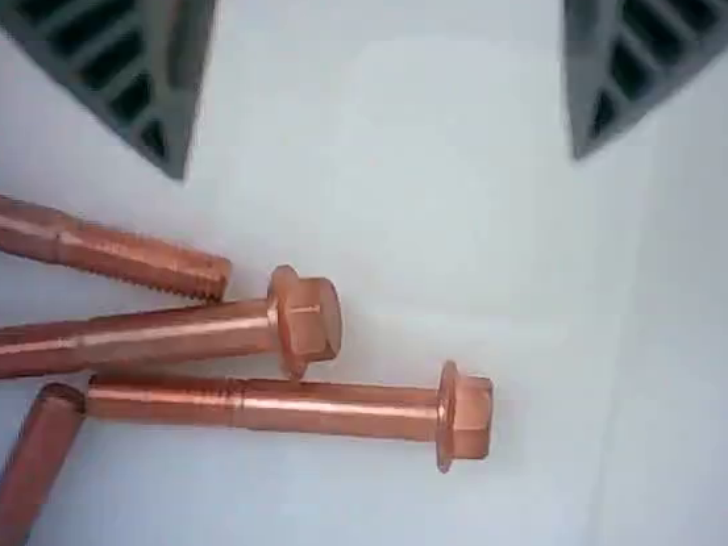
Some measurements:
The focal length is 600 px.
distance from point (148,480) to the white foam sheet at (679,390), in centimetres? 19.8 centimetres
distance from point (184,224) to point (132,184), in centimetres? 2.5 centimetres
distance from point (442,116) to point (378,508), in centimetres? 15.2 centimetres
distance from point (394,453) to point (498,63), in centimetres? 15.8 centimetres
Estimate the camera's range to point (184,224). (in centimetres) 22.8 centimetres
